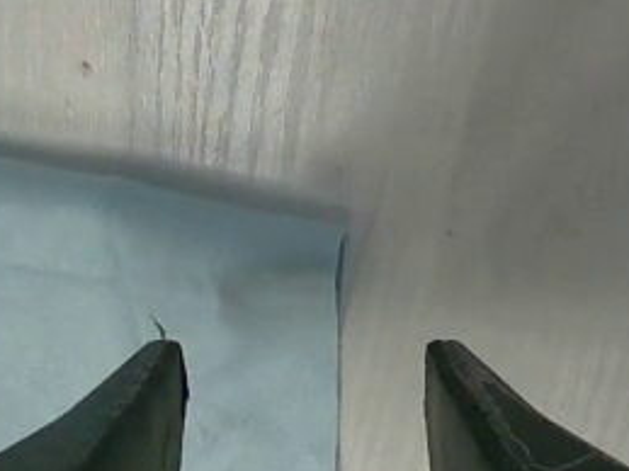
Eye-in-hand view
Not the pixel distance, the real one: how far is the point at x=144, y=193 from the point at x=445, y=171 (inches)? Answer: 2.1 inches
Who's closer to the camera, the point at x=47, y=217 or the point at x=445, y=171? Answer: the point at x=445, y=171
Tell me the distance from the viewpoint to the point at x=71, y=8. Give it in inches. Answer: 6.1 inches
